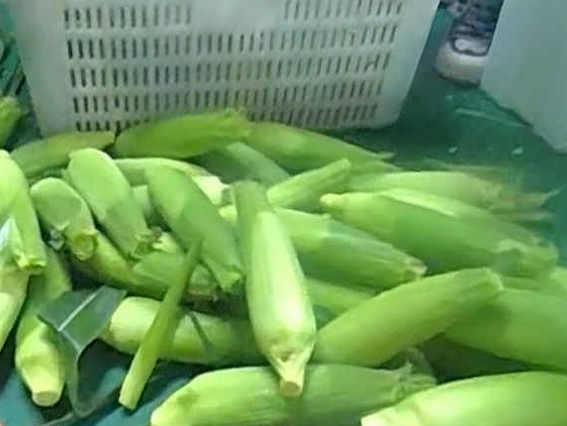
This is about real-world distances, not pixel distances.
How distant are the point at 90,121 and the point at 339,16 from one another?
35.8cm

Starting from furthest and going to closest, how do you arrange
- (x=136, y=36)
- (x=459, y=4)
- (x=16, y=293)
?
(x=459, y=4)
(x=136, y=36)
(x=16, y=293)

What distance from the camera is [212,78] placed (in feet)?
3.186

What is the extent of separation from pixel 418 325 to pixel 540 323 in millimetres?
98

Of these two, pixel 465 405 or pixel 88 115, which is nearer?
pixel 465 405

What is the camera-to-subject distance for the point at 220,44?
3.098ft

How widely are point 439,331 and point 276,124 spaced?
1.417 feet

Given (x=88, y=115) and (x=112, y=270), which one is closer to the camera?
(x=112, y=270)

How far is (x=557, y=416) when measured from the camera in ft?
2.000

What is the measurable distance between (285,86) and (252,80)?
0.158ft

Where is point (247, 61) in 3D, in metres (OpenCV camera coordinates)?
(-0.050, -0.205, 0.981)

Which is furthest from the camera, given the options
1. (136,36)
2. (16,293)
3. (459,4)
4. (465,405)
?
(459,4)

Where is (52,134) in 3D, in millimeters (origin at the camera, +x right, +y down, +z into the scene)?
(-318, -109, 964)

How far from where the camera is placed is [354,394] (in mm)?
647

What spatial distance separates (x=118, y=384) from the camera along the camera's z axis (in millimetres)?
703

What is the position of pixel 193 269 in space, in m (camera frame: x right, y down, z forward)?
(-0.091, 0.057, 0.715)

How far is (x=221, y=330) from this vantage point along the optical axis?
0.720m

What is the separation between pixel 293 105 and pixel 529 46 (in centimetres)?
41.7

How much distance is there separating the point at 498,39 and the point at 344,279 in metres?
0.649

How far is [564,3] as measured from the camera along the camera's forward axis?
3.579ft

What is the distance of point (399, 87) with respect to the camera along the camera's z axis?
1035 mm

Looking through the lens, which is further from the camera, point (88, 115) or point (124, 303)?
point (88, 115)

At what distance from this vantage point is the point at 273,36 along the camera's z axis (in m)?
0.953
